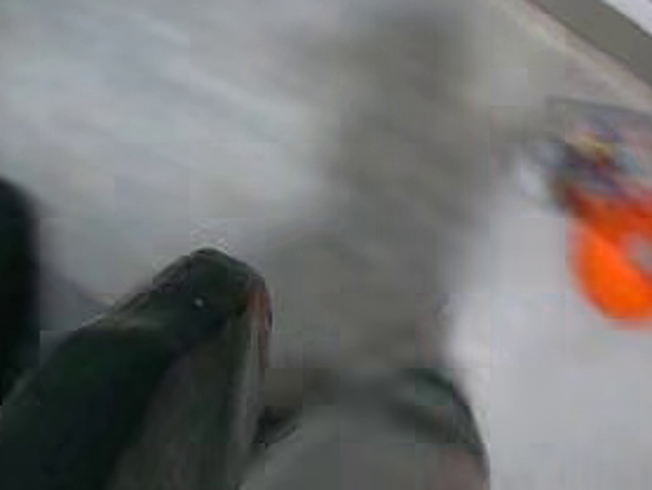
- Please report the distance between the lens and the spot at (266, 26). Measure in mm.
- Estimated at 628 mm.
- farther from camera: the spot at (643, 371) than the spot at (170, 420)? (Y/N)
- Y
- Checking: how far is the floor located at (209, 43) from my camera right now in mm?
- 632 mm.
